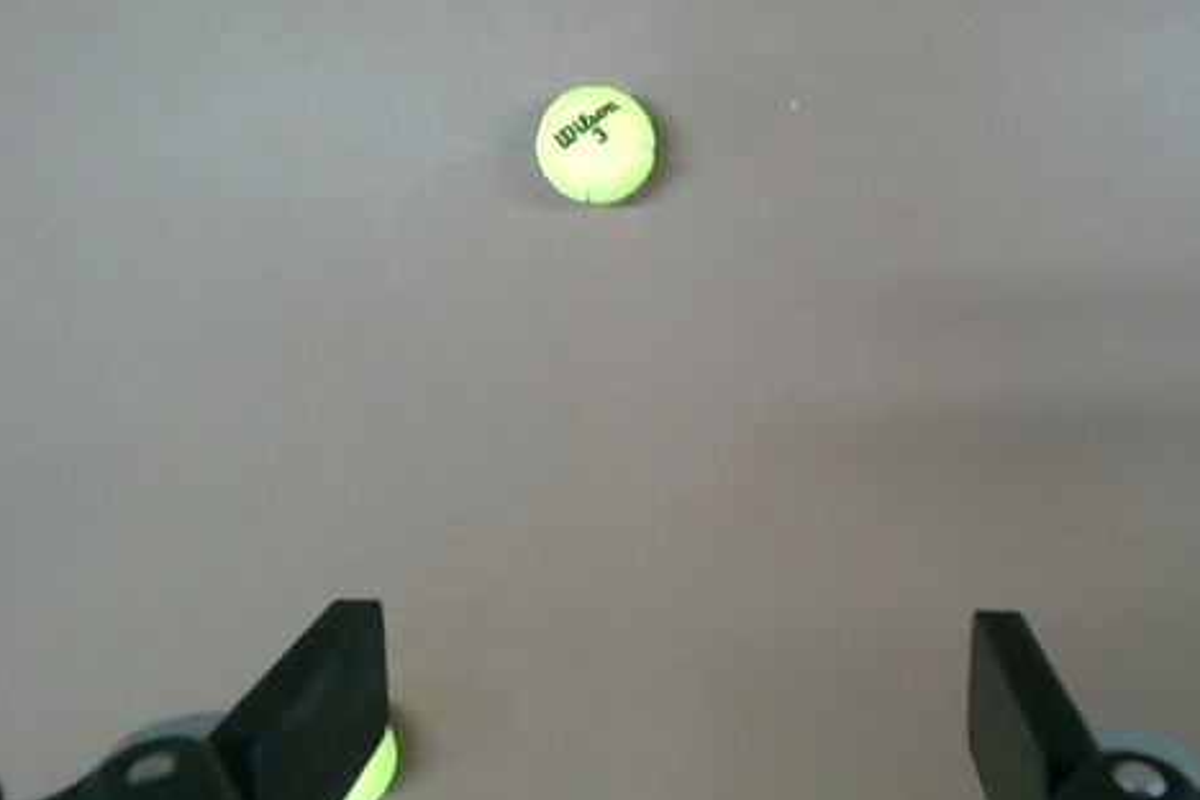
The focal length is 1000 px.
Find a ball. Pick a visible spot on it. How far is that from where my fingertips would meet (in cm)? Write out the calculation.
Where the fingertips would meet: pixel (679, 666), depth ≈ 16.4 cm
Ball: pixel (593, 144), depth ≈ 55.8 cm
Ahead = object depth − fingertip depth = 55.8 − 16.4 = 39.4 cm
Right of the fingertips ≈ -7.2 cm
Down from the fingertips ≈ -14.4 cm
Straight-line distance = √(ahead² + right² + down²) = √(39.4² + (-7.2)² + (-14.4)²) = 42.6 cm
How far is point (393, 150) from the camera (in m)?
0.61
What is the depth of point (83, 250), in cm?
61.6
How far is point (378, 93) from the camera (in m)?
0.61
